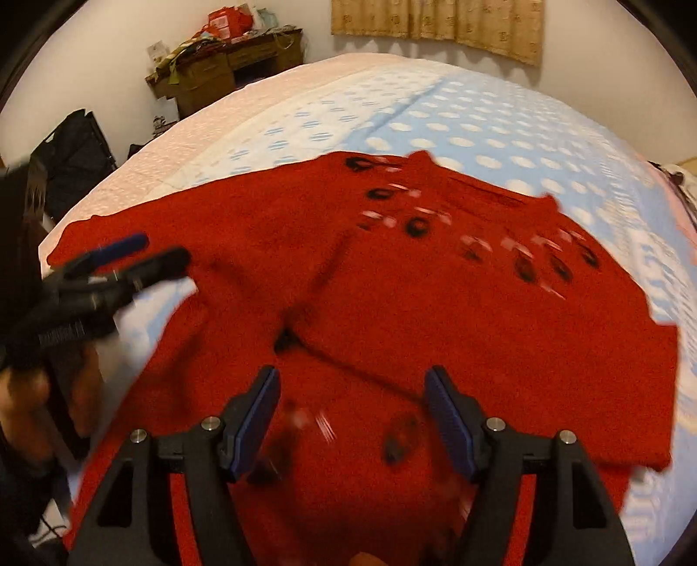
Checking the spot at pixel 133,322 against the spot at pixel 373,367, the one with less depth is the spot at pixel 373,367.
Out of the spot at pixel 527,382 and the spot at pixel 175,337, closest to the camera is the spot at pixel 527,382.
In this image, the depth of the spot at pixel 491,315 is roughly 15.1 cm.
